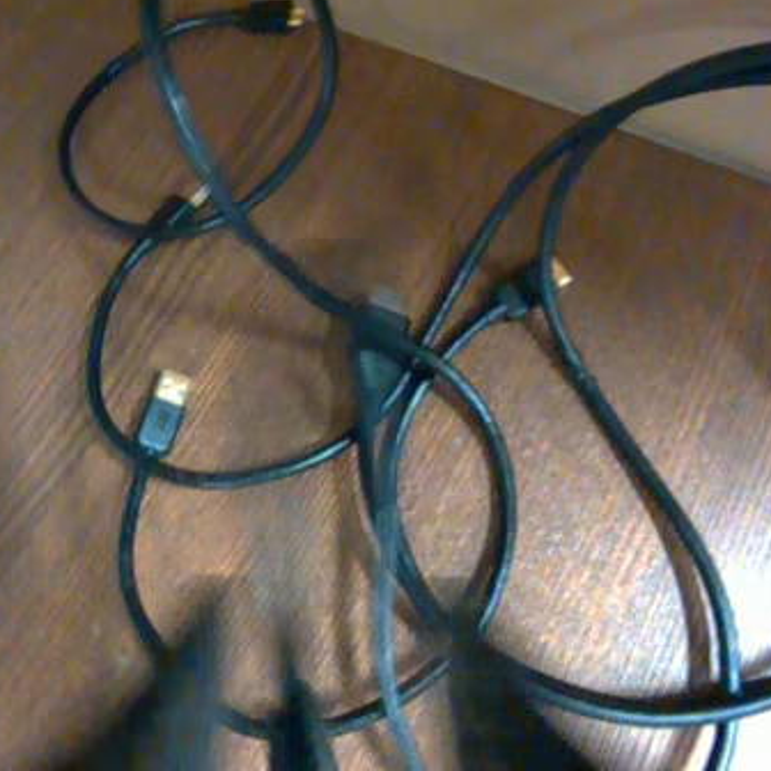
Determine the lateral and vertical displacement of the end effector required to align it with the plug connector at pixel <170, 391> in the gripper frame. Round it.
Move the gripper 0.07 m to the left and 0.06 m down.
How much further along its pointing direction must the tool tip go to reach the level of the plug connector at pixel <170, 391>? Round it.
Approximately 0.19 m.
